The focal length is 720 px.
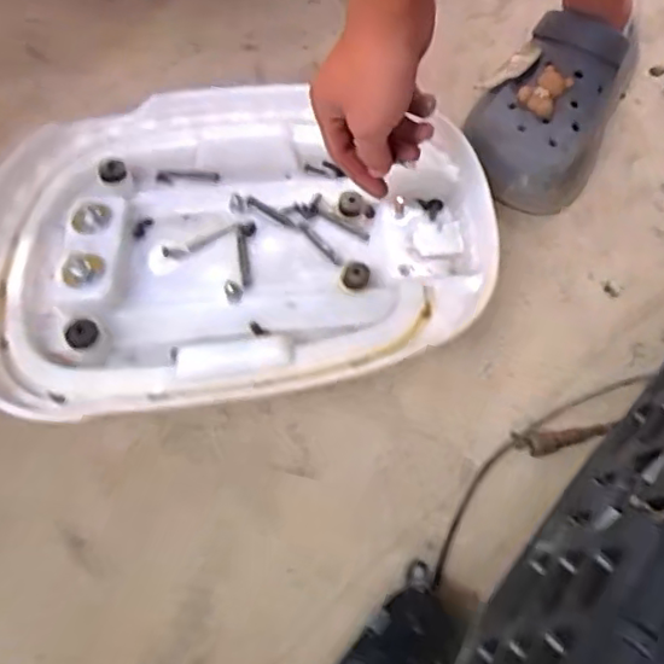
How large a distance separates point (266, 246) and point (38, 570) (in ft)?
0.792

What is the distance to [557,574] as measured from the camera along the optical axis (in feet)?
1.025

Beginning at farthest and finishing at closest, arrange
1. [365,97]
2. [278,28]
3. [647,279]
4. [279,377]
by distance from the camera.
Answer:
[278,28] > [647,279] > [279,377] > [365,97]

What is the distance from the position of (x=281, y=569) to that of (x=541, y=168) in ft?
1.083

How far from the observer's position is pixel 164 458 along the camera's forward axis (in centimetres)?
49.2

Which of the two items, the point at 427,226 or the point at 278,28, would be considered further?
the point at 278,28

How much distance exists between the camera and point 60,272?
1.709ft

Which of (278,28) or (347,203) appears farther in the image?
(278,28)

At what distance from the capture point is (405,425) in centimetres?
49.0

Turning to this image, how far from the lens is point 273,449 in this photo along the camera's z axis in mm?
485

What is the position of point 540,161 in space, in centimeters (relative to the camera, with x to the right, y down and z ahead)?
(16.2, -13.3, 53.1)

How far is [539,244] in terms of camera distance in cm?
56.9

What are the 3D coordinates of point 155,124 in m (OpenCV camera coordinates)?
(-0.140, -0.169, 0.591)

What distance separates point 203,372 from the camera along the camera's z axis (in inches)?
18.95

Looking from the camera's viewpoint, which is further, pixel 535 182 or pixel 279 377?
pixel 535 182

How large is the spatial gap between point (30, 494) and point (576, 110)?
0.468 metres

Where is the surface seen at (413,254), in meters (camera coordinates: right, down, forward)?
(0.063, -0.060, 0.543)

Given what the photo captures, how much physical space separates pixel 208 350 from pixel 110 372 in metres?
0.069

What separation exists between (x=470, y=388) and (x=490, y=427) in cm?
3.2

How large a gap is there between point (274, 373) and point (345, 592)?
136 millimetres

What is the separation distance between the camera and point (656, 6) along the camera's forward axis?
701 mm

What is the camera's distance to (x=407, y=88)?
0.418m

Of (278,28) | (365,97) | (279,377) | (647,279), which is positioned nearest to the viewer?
(365,97)
